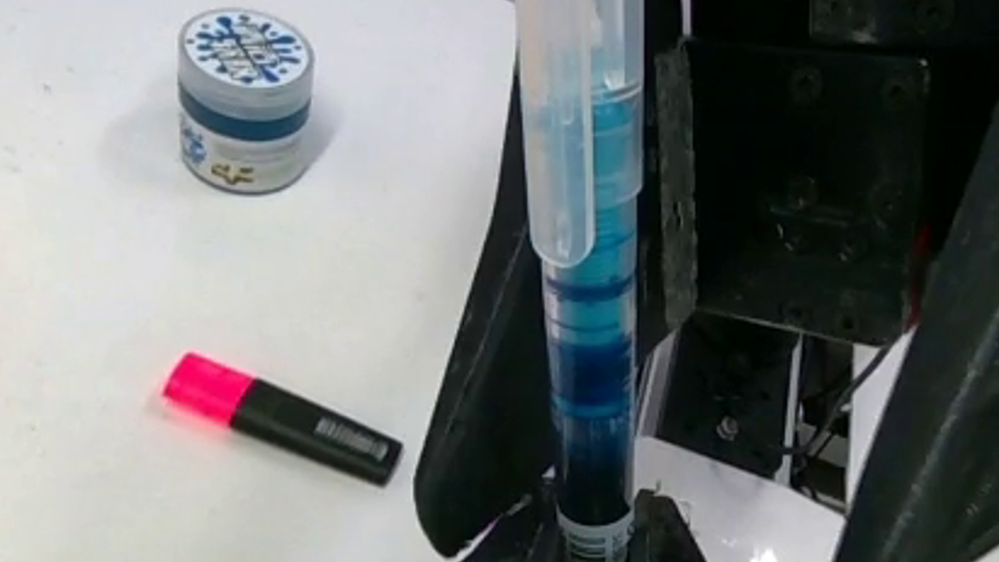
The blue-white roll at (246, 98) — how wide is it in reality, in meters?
0.063 meters
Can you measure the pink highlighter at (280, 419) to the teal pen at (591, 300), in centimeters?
35.9 centimeters
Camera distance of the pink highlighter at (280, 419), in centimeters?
42.4 centimeters
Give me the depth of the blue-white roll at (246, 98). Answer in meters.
0.462 meters
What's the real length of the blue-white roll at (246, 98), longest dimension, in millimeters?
91 millimeters
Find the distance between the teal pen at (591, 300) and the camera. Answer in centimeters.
10.0 centimeters
